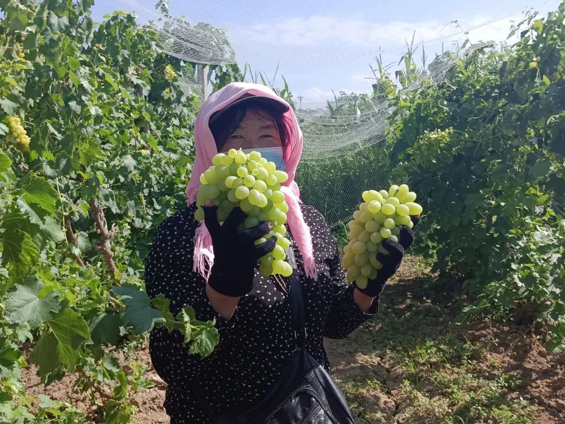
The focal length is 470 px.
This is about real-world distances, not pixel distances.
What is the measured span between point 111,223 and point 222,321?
328 centimetres

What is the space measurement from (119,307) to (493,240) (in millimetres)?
3882

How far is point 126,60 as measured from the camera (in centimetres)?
470

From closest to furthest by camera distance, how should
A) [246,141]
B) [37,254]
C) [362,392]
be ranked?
[37,254]
[246,141]
[362,392]

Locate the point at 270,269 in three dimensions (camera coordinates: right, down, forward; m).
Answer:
(-0.03, 0.13, 1.09)

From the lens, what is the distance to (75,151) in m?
2.85

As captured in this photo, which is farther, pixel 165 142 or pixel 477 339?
pixel 165 142

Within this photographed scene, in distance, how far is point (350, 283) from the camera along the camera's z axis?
1.71 m

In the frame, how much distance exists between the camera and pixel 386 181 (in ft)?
23.7

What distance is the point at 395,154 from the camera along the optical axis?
5.52 metres

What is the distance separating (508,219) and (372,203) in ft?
10.5

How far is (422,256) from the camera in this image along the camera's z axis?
6.05 meters

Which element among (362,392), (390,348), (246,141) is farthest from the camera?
(390,348)

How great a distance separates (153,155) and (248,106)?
11.0 feet

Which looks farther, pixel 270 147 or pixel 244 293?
pixel 270 147

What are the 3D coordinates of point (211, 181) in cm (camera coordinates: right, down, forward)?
(-16, -7, 103)

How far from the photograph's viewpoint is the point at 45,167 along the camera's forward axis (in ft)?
8.87

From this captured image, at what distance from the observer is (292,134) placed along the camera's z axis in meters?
1.59

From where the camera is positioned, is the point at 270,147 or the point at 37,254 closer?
the point at 37,254

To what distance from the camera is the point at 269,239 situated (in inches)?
40.6

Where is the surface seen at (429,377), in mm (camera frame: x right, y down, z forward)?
(1076, 1210, 3414)

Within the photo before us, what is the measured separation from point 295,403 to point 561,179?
3.22 metres

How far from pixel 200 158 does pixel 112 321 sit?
2.02 ft
